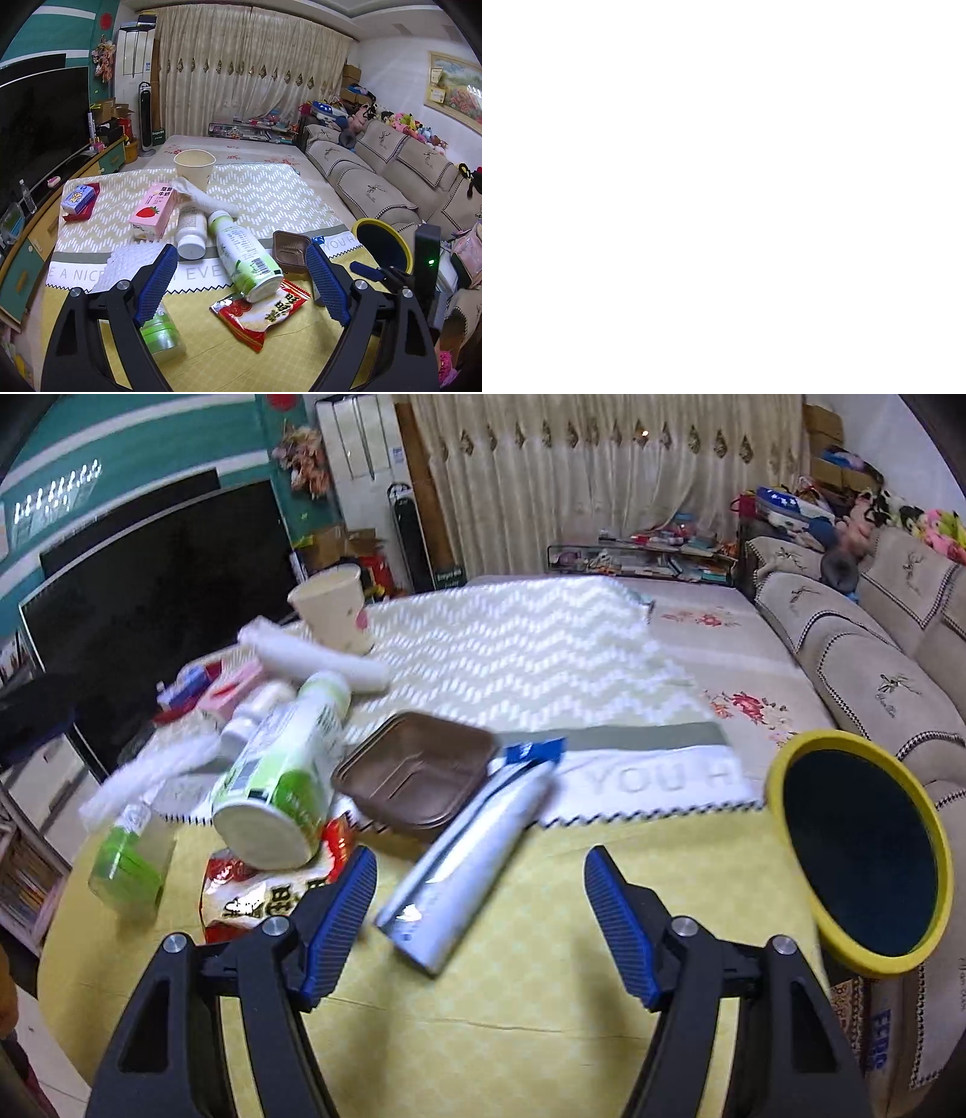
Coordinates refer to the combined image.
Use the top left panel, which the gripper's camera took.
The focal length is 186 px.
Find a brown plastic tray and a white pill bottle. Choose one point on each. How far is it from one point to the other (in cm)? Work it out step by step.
Brown plastic tray: at (291, 252), depth ≈ 27.4 cm
White pill bottle: at (191, 232), depth ≈ 24.8 cm
Difference across the image ≈ 15.1 cm
Depth difference = 27.4 - 24.8 = 2.6 cm
Total distance = √(difference across the image² + depth difference²) = √(15.1² + 2.6²) = 15.3 cm
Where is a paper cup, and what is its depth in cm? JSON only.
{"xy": [194, 169], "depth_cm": 32.5}
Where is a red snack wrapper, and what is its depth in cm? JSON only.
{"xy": [262, 314], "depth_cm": 18.5}
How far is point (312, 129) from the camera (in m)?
2.059
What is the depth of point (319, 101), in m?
2.480
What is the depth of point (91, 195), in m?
0.309
